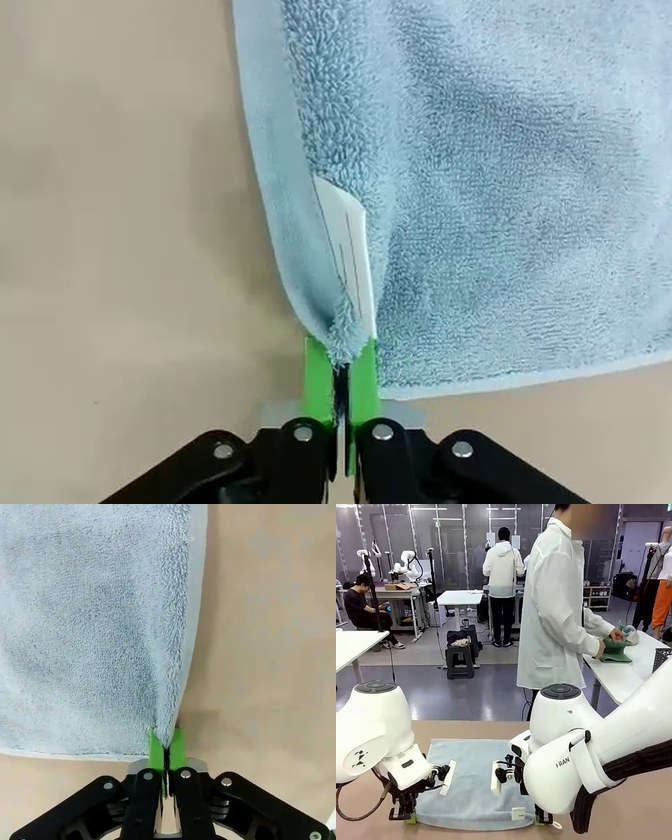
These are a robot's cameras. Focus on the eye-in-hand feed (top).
Question: How far back from the lens is the towel near (514, 140) in centimetres?
Answer: Roughly 13.6 centimeters

Question: I want to know how far the spot at (523, 360) is from the camera. In centimetres, please.
Answer: Roughly 16.6 centimeters

Question: Find the depth of the spot at (636, 481). In centimetres, please.
Answer: Roughly 20.7 centimeters

